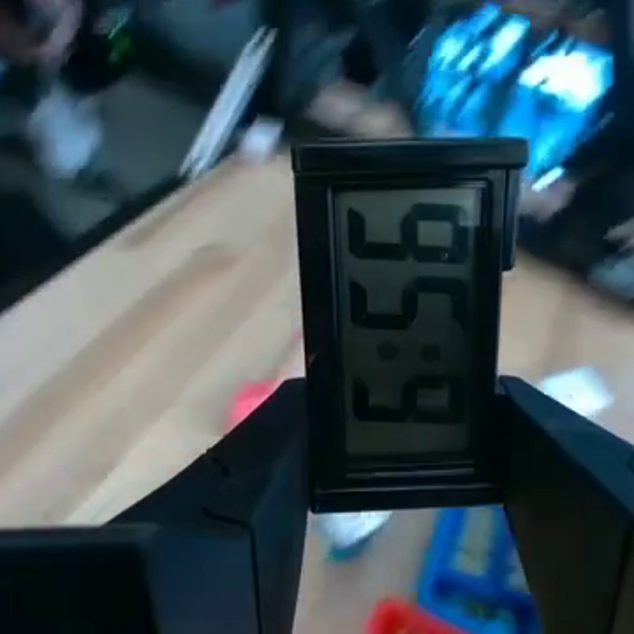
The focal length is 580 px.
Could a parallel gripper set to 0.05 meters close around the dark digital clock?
Yes.
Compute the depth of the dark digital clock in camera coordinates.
0.088 meters.
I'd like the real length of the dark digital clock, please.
0.057 meters.
